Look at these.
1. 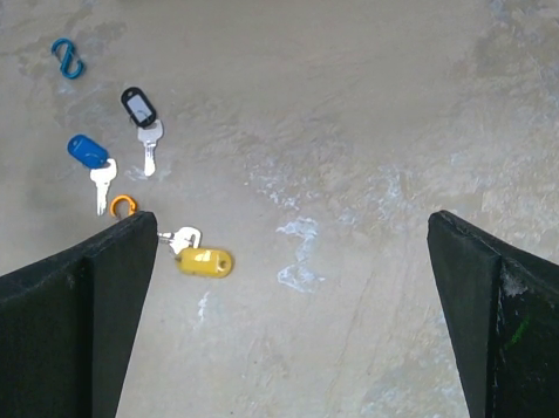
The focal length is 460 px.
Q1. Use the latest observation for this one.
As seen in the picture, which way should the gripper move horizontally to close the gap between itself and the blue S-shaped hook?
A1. Left

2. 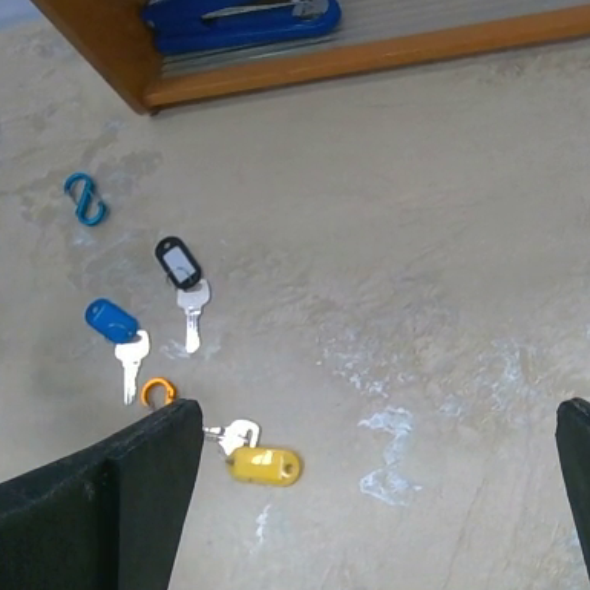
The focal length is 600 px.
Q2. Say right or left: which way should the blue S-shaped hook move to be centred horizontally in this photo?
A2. Right

